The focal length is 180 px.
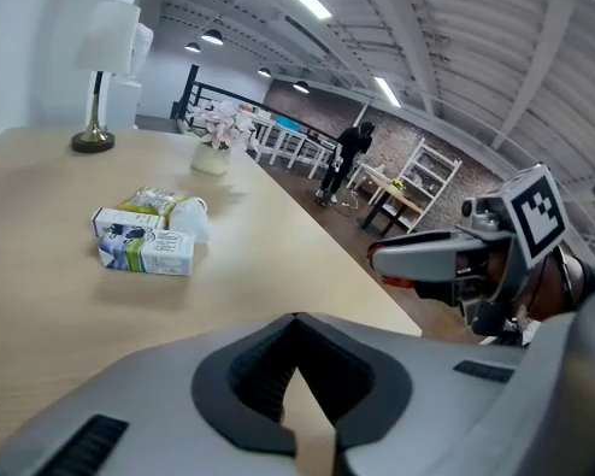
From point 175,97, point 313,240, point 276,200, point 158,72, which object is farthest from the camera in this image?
point 175,97

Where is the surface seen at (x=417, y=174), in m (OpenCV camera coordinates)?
(2.923, -1.495, 3.769)

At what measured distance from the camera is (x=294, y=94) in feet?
17.941

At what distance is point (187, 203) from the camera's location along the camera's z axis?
249mm

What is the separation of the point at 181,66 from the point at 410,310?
704.4 cm

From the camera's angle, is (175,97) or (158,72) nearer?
(158,72)

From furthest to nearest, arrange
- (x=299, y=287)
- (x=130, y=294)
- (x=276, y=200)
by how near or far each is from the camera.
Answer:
(x=276, y=200) → (x=299, y=287) → (x=130, y=294)

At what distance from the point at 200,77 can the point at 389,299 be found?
22.198 feet

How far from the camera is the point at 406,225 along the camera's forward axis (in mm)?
3950

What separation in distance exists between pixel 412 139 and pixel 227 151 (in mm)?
5182

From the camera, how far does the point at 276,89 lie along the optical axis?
5.748 m

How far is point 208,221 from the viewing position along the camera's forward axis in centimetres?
33.2

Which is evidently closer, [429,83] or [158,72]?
[429,83]

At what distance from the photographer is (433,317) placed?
174.0cm

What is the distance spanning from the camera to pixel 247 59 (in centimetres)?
413.5

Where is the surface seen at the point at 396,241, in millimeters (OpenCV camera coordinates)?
(121, 6, 206)

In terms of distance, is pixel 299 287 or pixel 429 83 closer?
pixel 299 287

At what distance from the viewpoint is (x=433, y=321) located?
1692mm

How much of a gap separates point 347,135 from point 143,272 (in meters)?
2.961

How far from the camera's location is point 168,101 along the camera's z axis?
348.4cm

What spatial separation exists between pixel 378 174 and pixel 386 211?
3.136ft

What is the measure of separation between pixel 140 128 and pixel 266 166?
2.349m

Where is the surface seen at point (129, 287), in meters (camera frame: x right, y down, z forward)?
(-0.207, 0.066, 0.173)
